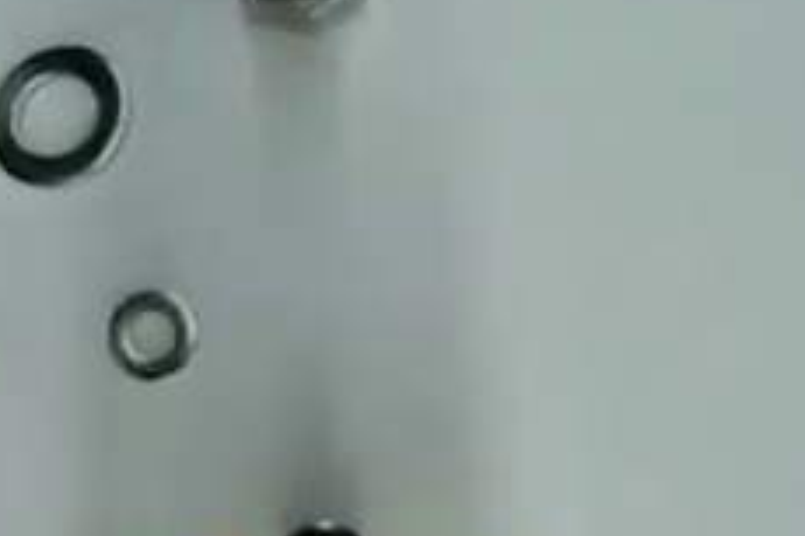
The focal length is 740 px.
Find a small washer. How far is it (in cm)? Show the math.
Position in the image: (152, 306)
Opposite edges: (152, 292), (152, 380)
Apparent span = 380 - 292 = 88 px
Actual span: about 1.9 cm
Distance = focal length * actual span / apparent span = 740 * 1.9 / 88 = 16.0 cm
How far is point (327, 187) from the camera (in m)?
0.167
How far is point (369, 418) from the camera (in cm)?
15.7
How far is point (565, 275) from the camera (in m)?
0.163
